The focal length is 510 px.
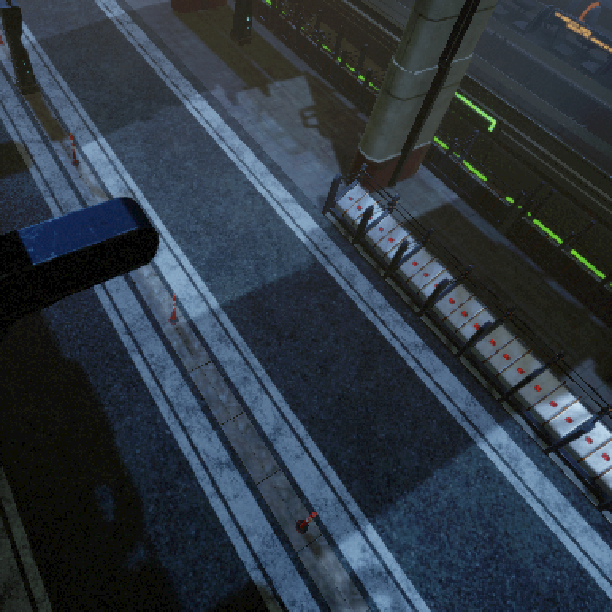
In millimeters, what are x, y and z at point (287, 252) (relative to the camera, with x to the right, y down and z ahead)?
(-515, -1314, 12383)

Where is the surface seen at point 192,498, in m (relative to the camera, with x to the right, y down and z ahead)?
(-2.01, 3.32, 8.78)

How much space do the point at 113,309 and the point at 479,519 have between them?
809cm

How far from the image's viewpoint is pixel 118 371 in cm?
970

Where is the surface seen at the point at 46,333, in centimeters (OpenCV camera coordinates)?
(-532, 57, 978)

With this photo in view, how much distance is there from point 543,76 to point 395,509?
13.3m

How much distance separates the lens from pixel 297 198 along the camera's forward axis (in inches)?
532

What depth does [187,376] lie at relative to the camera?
395 inches

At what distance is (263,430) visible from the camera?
9791 millimetres

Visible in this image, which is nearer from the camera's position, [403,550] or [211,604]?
[211,604]

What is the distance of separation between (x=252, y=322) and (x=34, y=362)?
14.9 feet

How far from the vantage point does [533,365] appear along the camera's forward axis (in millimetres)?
11198

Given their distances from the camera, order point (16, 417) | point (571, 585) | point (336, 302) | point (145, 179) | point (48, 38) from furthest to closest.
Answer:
point (48, 38) > point (145, 179) > point (336, 302) > point (571, 585) > point (16, 417)

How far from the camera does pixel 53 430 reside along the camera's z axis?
28.9ft

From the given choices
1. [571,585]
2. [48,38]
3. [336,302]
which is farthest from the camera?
[48,38]

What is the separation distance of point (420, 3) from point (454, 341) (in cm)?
703

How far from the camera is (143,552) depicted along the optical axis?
8.15m

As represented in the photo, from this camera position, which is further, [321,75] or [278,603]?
[321,75]

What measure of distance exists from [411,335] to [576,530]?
4.51 m

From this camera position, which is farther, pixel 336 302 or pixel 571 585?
pixel 336 302

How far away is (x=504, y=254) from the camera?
1392 centimetres

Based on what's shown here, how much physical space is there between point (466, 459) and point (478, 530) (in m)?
1.26

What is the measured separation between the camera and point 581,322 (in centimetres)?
1310
